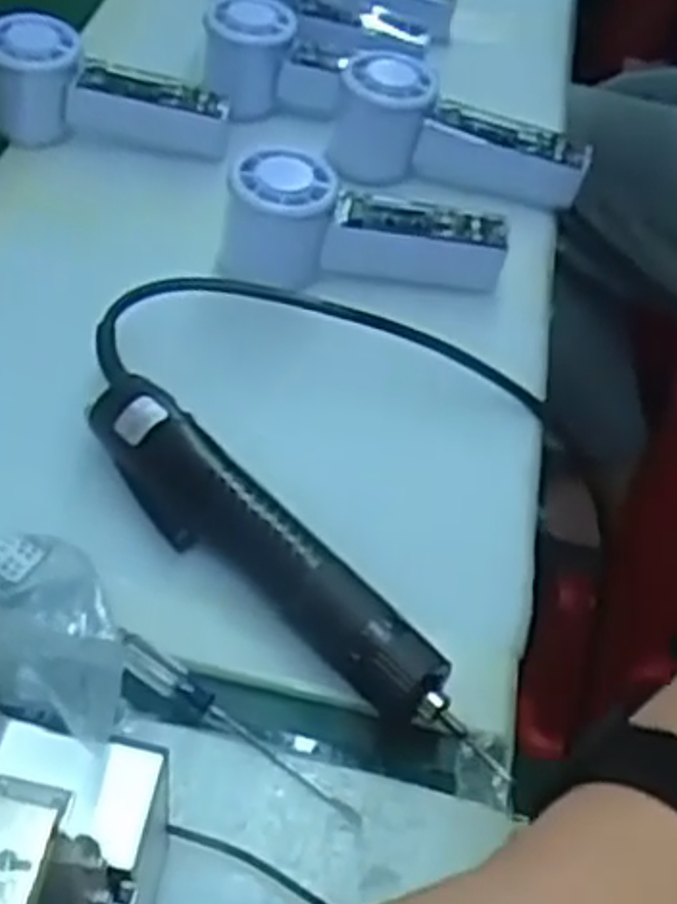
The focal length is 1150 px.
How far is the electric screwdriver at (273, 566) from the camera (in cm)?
48.9
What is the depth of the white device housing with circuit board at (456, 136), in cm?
71.7
